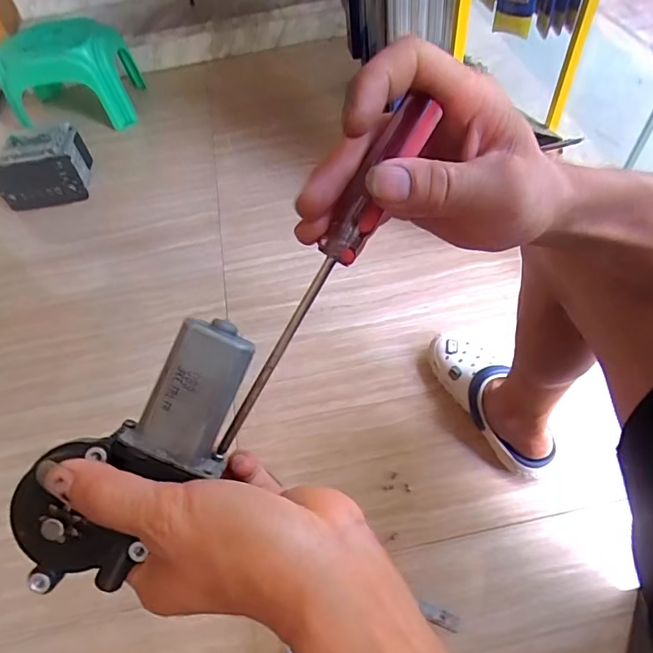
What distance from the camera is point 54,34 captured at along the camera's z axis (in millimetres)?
1009

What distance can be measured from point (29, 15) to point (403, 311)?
1.332 meters

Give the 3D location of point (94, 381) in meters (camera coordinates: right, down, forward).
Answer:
(-0.426, 0.101, 0.864)

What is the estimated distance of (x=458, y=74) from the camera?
0.212 meters

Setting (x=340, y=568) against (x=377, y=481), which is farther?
(x=377, y=481)

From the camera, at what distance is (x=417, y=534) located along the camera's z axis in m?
0.693

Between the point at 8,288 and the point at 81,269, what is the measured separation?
14.9 cm

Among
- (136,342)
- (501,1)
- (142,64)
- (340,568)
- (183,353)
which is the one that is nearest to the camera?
(340,568)

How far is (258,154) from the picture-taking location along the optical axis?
45.34 inches

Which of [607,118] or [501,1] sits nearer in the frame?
[501,1]

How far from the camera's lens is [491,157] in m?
0.219

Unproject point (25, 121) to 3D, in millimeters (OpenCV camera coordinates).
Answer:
(-770, -525, 1210)

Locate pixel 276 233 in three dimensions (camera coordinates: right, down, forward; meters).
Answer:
(-0.113, -0.210, 1.060)

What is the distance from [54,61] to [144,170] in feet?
0.941

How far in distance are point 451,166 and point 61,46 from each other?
3.836 ft

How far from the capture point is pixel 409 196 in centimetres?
21.0

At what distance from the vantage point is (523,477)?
72.0 cm

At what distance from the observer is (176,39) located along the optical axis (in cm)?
119.0

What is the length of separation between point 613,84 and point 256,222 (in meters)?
0.838

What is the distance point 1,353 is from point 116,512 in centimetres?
88.5

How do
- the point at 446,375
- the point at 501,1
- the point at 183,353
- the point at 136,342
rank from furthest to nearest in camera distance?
1. the point at 136,342
2. the point at 446,375
3. the point at 501,1
4. the point at 183,353

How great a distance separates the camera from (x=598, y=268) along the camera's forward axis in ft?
1.381
